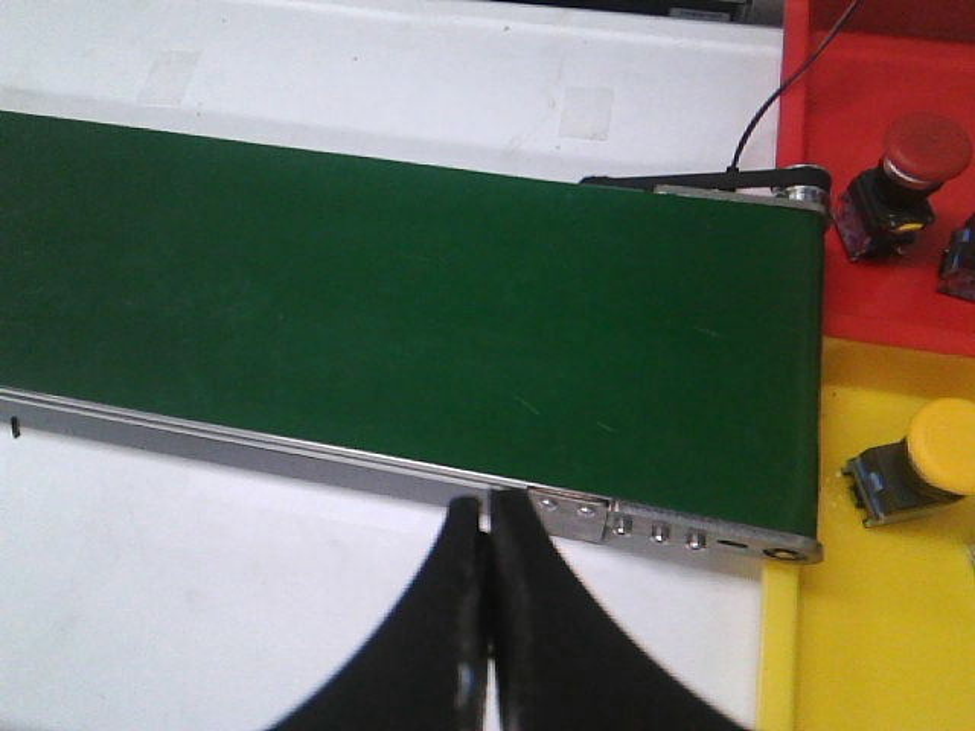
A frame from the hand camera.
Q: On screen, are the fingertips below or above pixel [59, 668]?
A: above
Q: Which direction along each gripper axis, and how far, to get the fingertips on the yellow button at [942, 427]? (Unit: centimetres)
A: right by 17.1cm; down by 5.8cm; forward by 16.3cm
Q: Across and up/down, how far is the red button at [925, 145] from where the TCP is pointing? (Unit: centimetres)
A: right by 19.6cm; up by 3.7cm
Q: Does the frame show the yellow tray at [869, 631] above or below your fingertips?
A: below
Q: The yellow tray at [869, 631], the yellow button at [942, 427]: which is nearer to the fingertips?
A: the yellow button
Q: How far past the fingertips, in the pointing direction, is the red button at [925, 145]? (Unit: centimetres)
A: 25.8cm
